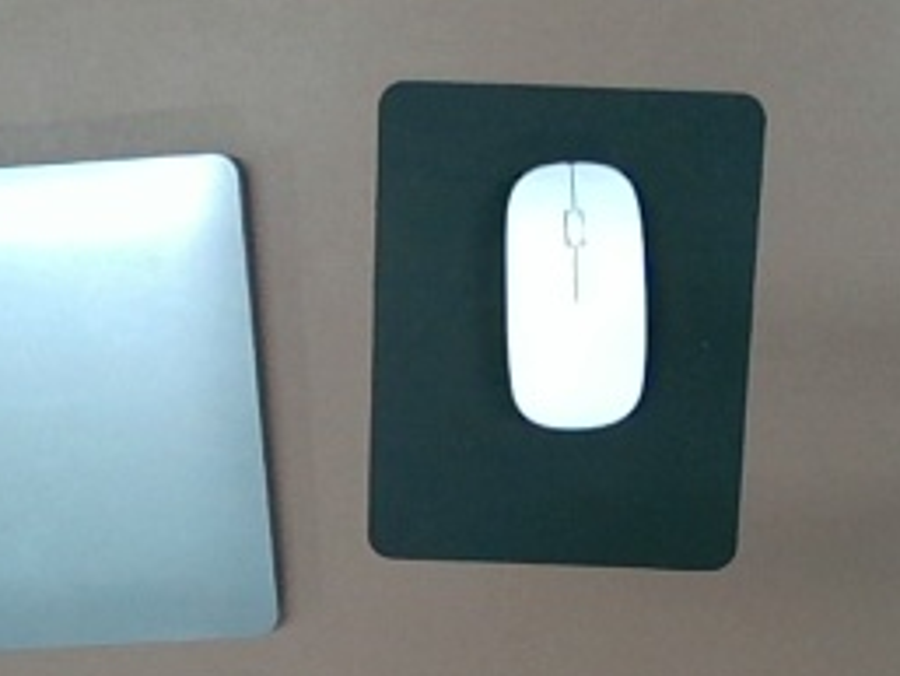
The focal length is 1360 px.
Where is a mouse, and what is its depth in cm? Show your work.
Location: (572, 215)
Edge pixels: (576, 162), (576, 429)
Span in pixels = 429 - 162 = 267 px
Physical span ≈ 11.2 cm
Distance from the camera = focal length * physical span / span in pixels = 1360 * 11.2 / 267 = 57.0 cm
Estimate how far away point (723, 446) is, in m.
0.60
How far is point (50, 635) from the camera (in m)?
0.61
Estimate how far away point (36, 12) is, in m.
0.57
